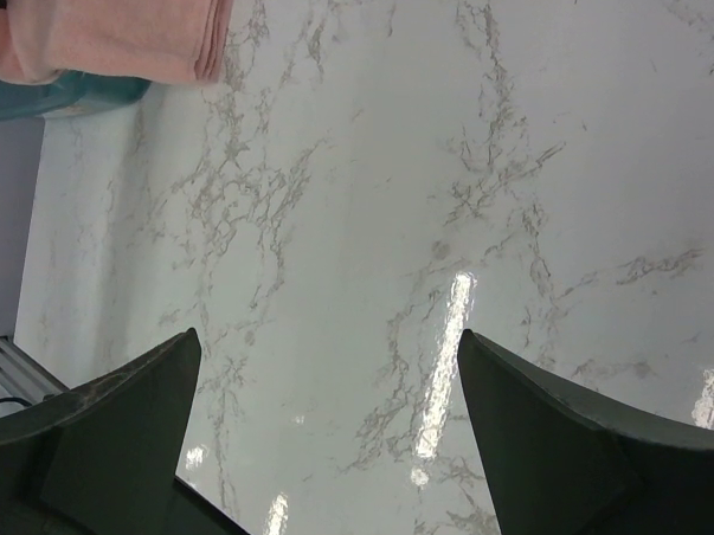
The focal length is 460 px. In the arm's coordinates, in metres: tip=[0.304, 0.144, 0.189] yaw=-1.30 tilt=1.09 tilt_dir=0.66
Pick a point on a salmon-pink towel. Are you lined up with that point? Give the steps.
Salmon-pink towel: pixel (165, 38)
Going straight down, the gripper lands at: (492, 333)
Offset right in the image ≈ -0.288 m
Offset up in the image ≈ 0.283 m
Image right, in the arm's axes = (cos(yaw), sin(yaw)) = (cos(-1.30), sin(-1.30)) = (0.267, -0.964)
Image up, in the arm's axes = (-sin(yaw), cos(yaw)) = (0.964, 0.267)
Move = offset right * image right + offset up * image up = -0.288 * (0.267, -0.964) + 0.283 * (0.964, 0.267) = (0.196, 0.353) m
New position = tip + move = (0.304, 0.144) + (0.196, 0.353) = (0.500, 0.497) m
Distance to move = sqrt(0.196^2 + 0.353^2) = 0.404 m
Lined up (within 0.02 m)? 0.404 >= 0.02, so no
